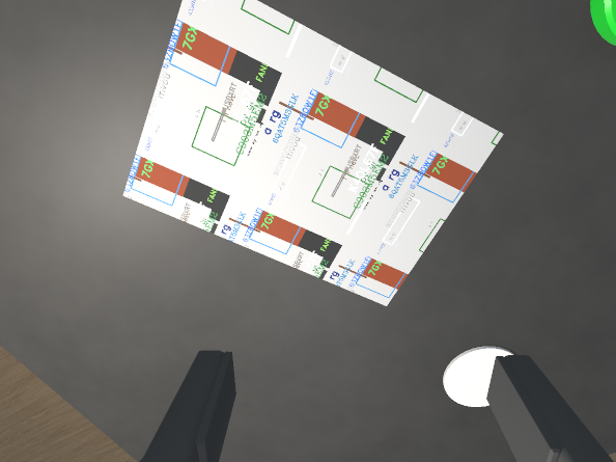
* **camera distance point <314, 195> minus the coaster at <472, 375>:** -9 centimetres.
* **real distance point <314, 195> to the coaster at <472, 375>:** 30 centimetres.
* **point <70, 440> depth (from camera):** 181 centimetres.
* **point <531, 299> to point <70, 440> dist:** 209 centimetres.
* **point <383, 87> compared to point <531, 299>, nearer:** Point <383, 87>.
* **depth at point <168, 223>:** 41 centimetres.
